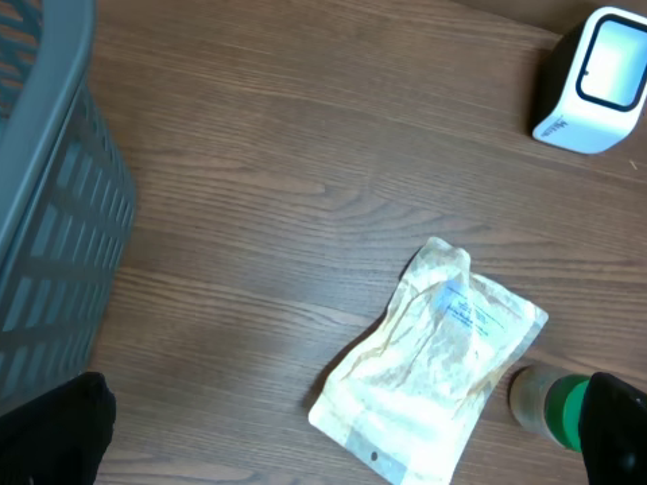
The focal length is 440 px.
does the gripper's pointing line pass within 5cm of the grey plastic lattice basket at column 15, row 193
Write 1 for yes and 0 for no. 0
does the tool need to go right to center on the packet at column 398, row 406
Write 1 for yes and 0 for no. 1
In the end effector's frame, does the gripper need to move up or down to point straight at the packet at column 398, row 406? You'd move down.
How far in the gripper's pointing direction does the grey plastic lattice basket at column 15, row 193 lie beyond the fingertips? About 8.1cm, forward only.
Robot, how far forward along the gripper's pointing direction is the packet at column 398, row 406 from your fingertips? Estimated 23.2cm.
